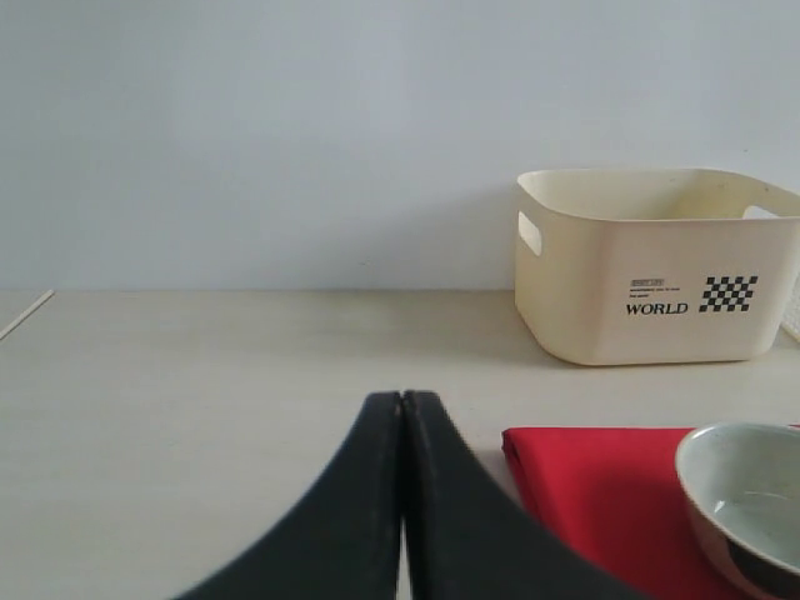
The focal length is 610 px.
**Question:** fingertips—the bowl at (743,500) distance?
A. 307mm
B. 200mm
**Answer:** A

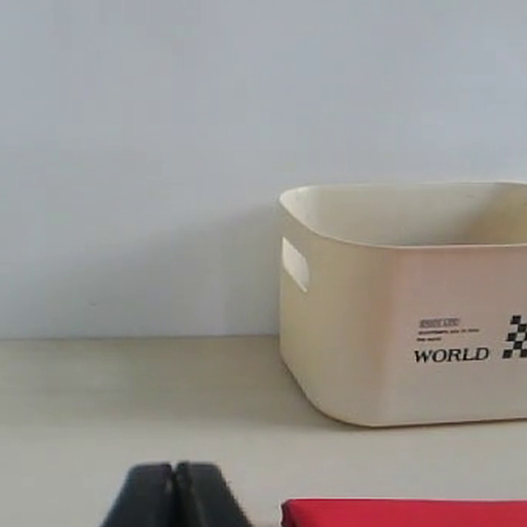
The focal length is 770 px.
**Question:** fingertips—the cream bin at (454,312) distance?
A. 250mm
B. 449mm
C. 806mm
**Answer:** B

